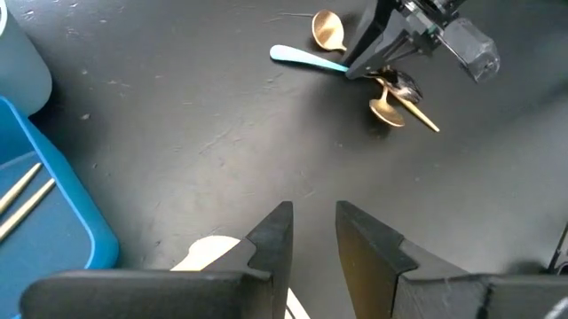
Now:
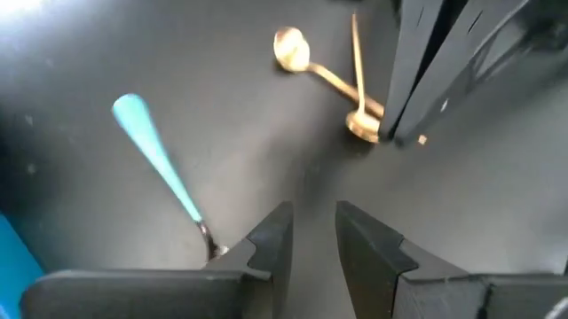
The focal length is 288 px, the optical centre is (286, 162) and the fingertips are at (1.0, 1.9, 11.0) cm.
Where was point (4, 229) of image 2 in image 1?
[64, 166]
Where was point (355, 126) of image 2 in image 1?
[378, 111]
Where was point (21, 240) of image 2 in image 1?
[75, 178]
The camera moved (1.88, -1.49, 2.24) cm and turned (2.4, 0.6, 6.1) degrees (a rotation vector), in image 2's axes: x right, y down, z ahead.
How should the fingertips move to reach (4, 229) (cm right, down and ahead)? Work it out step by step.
Same point in image 1: (64, 166)
Lens distortion: small
With the camera's turn undone = (64, 166) rotated by (-2.4, -0.6, -6.1) degrees = (61, 202)
Shift in x = 61 - 4 = 57 px
Pixels from centre = 61 - 286 = -225 px
Depth = (focal length · move right - pixels from centre · move ahead) / shift = (288 · 1.88 - (-225) · 2.24) / 57 = (541.44 - (-504)) / 57 = 1045.44 / 57 = 18.3 cm
Right of the camera ≈ -18.1 cm
Down from the camera ≈ 4.3 cm
Offset = (right, down, depth) - fingertips = (-18.1, 4.3, 18.3) - (1.0, 1.9, 11.0) = (-19.1, 2.4, 7.3) cm
Would the fingertips close on that exact spot? no
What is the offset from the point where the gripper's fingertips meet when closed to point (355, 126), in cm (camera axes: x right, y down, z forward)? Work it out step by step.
Same point in image 1: (378, 111)
Lens distortion: small
With the camera's turn undone = (378, 111) rotated by (-2.4, -0.6, -6.1) degrees = (369, 114)
Shift in x = 369 - 355 = 14 px
Pixels from centre = 369 - 286 = 83 px
Depth = (focal length · move right - pixels from centre · move ahead) / shift = (288 · 1.88 - 83 · 2.24) / 14 = (541.44 - 185.92) / 14 = 355.52 / 14 = 25.4 cm
Right of the camera = (x - centre x) · depth / focal length = (355 - 286) · 25.4 / 288 = 6.1 cm
Down from the camera = (y - centre y) · depth / focal length = (126 - 162) · 25.4 / 288 = -3.2 cm
Offset = (right, down, depth) - fingertips = (6.1, -3.2, 25.4) - (1.0, 1.9, 11.0) = (5.1, -5.1, 14.4) cm
Would the fingertips close on that exact spot? no
